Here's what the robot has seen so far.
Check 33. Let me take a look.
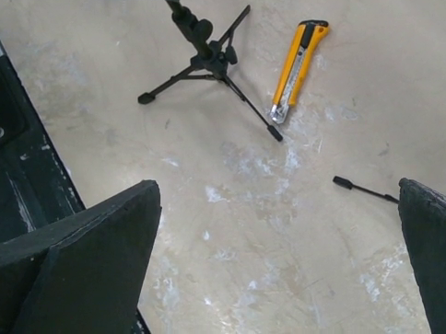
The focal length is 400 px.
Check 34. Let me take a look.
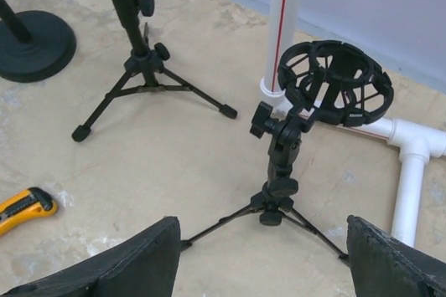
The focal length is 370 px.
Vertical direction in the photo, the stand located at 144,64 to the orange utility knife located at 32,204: down.
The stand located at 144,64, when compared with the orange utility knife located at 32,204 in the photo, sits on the right.
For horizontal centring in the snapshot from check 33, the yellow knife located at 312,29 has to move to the left.
